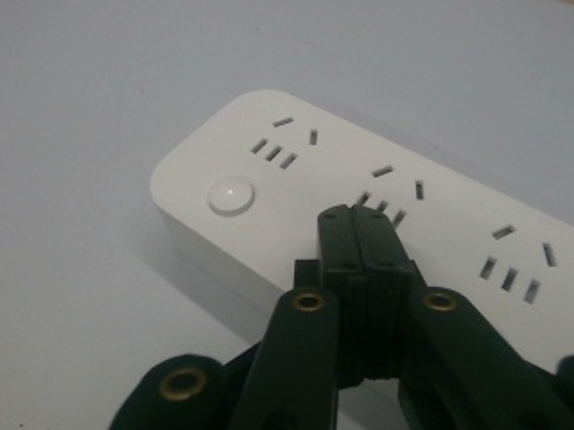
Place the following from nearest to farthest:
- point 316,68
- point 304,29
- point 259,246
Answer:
point 259,246 → point 316,68 → point 304,29

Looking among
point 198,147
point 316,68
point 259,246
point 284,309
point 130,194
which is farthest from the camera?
point 316,68

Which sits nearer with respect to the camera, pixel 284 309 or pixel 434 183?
pixel 284 309

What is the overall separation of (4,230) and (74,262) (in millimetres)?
36

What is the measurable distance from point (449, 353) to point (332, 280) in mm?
25

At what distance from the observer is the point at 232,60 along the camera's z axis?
220 mm

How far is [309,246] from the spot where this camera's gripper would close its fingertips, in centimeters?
0.8

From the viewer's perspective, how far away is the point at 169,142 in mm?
187

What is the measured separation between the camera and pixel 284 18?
0.797 ft

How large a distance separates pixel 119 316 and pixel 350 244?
0.317ft

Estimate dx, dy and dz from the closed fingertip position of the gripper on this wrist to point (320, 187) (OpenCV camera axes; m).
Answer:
(-0.003, -0.016, 0.017)

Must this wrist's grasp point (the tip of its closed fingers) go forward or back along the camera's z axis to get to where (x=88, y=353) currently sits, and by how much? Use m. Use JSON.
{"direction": "forward", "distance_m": 0.021}

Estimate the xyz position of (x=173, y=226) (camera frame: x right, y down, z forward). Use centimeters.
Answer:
(-3.8, 0.4, 13.3)

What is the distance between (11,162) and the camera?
183 mm

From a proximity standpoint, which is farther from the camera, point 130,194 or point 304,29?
point 304,29

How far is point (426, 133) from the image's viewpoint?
183 millimetres

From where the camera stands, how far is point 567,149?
0.174m

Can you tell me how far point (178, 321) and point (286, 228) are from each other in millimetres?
53

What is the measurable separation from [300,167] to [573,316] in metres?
0.091

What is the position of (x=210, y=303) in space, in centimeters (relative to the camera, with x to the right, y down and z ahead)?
(-2.7, 3.2, 14.1)

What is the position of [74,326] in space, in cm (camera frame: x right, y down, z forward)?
(-7.4, 3.9, 13.8)

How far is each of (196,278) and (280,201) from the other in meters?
0.047

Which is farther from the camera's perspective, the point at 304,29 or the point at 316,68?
the point at 304,29

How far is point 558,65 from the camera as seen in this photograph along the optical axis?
0.682ft

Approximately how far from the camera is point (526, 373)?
5.2 centimetres

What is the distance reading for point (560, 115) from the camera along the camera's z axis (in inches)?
7.34

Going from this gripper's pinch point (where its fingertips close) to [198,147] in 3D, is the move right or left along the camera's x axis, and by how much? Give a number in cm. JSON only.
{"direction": "left", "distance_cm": 4.6}
